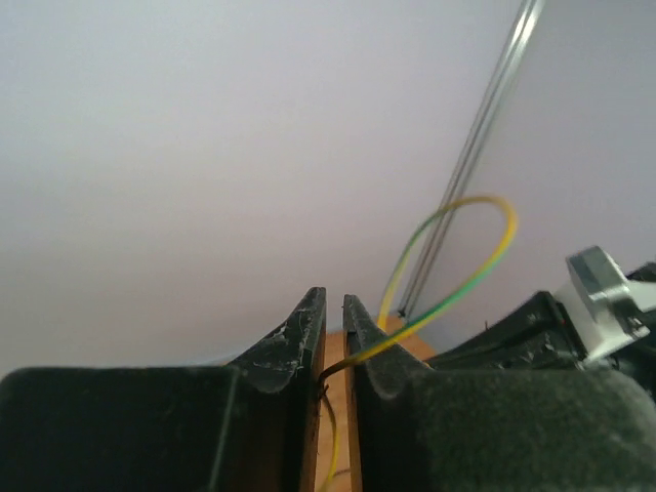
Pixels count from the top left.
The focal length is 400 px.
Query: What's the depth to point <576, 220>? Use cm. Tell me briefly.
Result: From the viewpoint of this photo, point <576, 220> is 80.3cm away.
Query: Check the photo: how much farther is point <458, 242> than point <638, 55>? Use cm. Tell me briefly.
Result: Measured from the camera, point <458, 242> sits behind point <638, 55> by 34.6cm.
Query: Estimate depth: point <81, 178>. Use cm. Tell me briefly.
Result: Measured from the camera, point <81, 178> is 52.7cm away.
